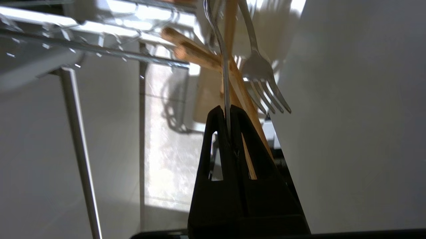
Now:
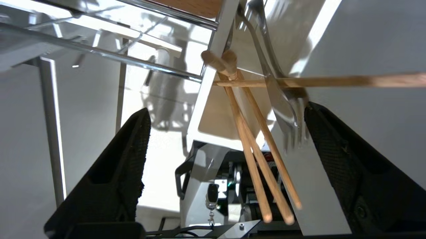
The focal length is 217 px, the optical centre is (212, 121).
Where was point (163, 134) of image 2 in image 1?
[186, 137]
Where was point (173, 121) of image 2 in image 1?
[192, 124]
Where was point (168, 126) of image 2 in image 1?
[190, 129]
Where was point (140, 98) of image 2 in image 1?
[161, 103]
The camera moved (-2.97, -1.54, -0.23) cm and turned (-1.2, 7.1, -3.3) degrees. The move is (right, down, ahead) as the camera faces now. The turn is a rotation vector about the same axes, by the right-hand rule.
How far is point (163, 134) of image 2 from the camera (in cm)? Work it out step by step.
Same point in image 1: (186, 137)
Lens distortion: small
Without the rotation = (186, 137) rotated by (1.2, -7.1, 3.3) degrees = (157, 130)
Parallax in x = 157 - 163 = -6 px, too small to triangulate
Depth ≈ 107.9 cm
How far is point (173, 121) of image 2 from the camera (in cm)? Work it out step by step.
Same point in image 1: (192, 124)
Lens distortion: small
Without the rotation = (192, 124) rotated by (1.2, -7.1, 3.3) degrees = (164, 118)
Parallax in x = 164 - 173 = -9 px, too small to triangulate
Depth ≈ 105.1 cm
